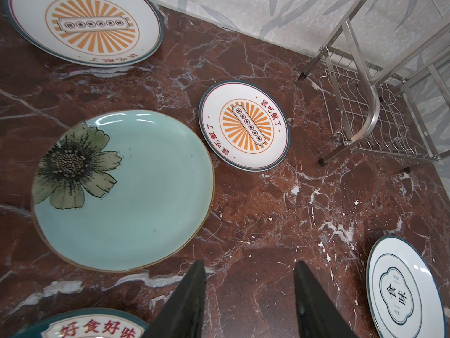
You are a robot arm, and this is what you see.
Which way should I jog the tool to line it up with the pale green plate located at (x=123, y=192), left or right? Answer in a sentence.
Relative to the end effector, the pale green plate falls on the left.

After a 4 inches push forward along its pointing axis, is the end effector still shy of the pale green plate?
Yes.

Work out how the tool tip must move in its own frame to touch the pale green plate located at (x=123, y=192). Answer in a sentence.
In the gripper frame, the offset from the fingertips to the pale green plate located at (x=123, y=192) is 6.6 inches to the left, 2.5 inches down and 5.9 inches forward.

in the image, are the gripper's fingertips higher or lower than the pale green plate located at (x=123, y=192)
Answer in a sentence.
The gripper's fingertips are lower in the image.

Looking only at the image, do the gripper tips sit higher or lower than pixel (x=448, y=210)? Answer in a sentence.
The gripper tips are lower in the image.

